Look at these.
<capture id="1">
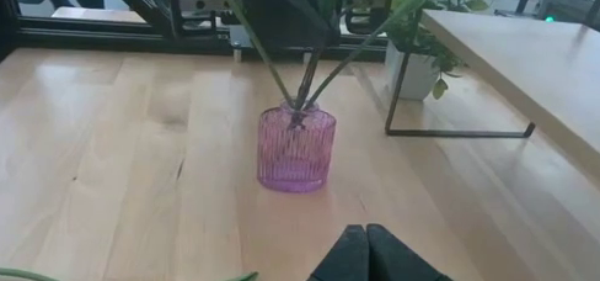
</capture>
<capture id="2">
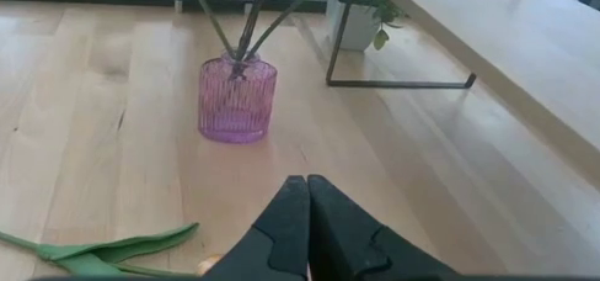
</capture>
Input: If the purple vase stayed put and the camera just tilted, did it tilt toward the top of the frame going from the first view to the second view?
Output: No.
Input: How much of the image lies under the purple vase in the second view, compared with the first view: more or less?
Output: More.
